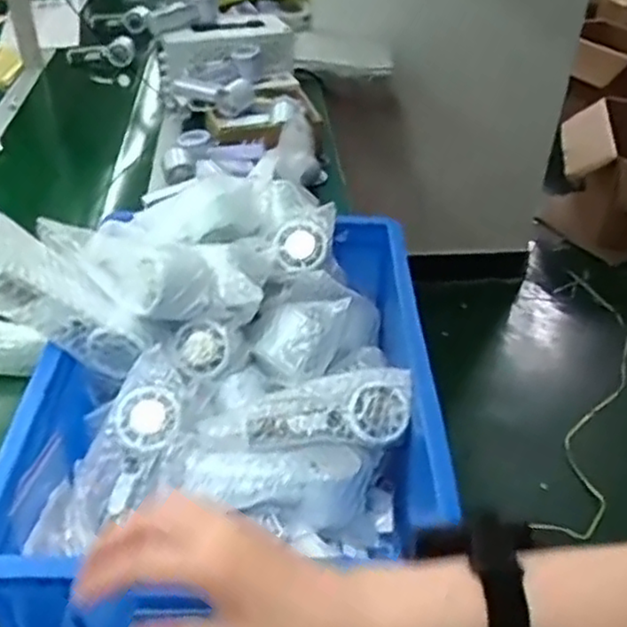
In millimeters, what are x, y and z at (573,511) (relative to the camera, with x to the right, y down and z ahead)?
(584, 444, 1588)

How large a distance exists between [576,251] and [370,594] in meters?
2.270

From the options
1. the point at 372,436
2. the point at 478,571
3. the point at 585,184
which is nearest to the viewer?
the point at 478,571

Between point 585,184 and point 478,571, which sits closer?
point 478,571

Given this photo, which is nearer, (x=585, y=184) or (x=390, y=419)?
(x=390, y=419)

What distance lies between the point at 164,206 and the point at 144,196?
39.0cm

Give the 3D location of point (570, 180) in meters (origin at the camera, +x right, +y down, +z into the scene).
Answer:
(0.893, -0.462, 2.434)

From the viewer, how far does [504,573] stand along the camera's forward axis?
1.168 feet

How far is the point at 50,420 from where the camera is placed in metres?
0.605

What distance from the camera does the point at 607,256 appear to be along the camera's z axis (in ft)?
7.763

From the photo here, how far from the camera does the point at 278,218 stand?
0.752 m

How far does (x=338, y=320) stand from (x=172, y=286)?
16.1cm

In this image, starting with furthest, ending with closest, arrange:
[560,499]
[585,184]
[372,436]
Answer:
[585,184], [560,499], [372,436]

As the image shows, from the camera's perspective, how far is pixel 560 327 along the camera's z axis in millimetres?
2141

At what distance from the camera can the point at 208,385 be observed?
2.192 feet

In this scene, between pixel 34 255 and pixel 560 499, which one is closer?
pixel 34 255

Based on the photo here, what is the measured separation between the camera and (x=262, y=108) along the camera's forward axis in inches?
52.66

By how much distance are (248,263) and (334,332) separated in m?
0.110

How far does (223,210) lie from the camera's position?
0.747m

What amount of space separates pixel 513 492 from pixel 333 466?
1.117 metres

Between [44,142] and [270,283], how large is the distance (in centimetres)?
125.8

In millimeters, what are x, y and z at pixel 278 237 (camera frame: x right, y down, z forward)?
(-37, -79, 735)

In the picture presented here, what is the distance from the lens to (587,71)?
2657 millimetres
